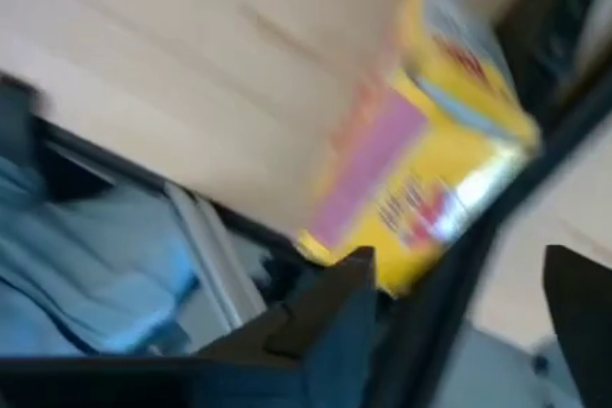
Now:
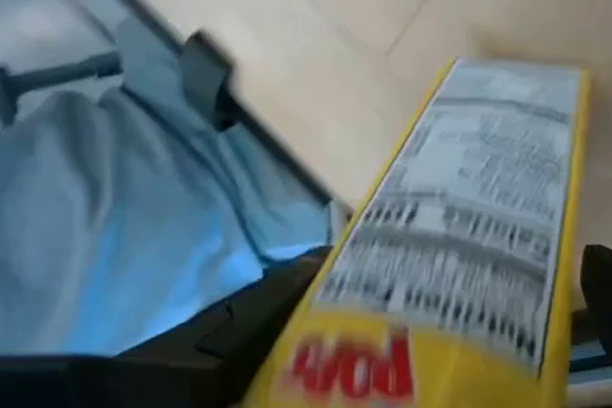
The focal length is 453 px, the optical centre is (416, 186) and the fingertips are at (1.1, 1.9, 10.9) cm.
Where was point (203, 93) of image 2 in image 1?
[10, 137]
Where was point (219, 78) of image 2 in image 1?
[20, 106]
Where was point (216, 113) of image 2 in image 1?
[28, 146]
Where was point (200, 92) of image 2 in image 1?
[7, 137]
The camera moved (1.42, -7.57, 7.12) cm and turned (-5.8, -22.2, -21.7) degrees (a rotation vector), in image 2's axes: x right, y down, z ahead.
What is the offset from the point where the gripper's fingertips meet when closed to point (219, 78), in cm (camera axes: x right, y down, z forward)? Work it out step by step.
Match in image 1: (20, 106)
Lens distortion: small
Corrected for the turn = (20, 106) rotated by (5.8, 22.2, 21.7) degrees = (302, -10)
Shift in y = -10 − 78 = -88 px
Pixels from centre = -10 − 186 = -196 px
Depth = (focal length × move down − pixels from centre × move ahead) / shift = (453 × (-7.57) − (-196) × 7.12) / (-88) = (-3429.21 − (-1395.52)) / (-88) = -2033.69 / (-88) = 23.1 cm
Right of the camera = (x − centre x) × depth / focal length = (219 − 416) × 23.1 / 453 = -10.0 cm
Down from the camera = (y − centre y) × depth / focal length = (78 − 186) × 23.1 / 453 = -5.5 cm
Offset = (right, down, depth) − fingertips = (-10.0, -5.5, 23.1) − (1.1, 1.9, 10.9) = (-11.1, -7.4, 12.2) cm
Is that point where the fingertips would close? no
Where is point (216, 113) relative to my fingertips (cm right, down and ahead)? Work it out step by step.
Match in image 1: (28, 146)
Lens distortion: small
Corrected for the turn = (28, 146) rotated by (5.8, 22.2, 21.7) degrees = (297, 24)
Shift in y = 24 − 113 = -89 px
Pixels from centre = 24 − 186 = -162 px
Depth = (focal length × move down − pixels from centre × move ahead) / shift = (453 × (-7.57) − (-162) × 7.12) / (-89) = (-3429.21 − (-1153.44)) / (-89) = -2275.77 / (-89) = 25.6 cm
Right of the camera = (x − centre x) × depth / focal length = (216 − 416) × 25.6 / 453 = -11.3 cm
Down from the camera = (y − centre y) × depth / focal length = (113 − 186) × 25.6 / 453 = -4.1 cm
Offset = (right, down, depth) − fingertips = (-11.3, -4.1, 25.6) − (1.1, 1.9, 10.9) = (-12.4, -6.0, 14.7) cm
Is that point where the fingertips would close? no
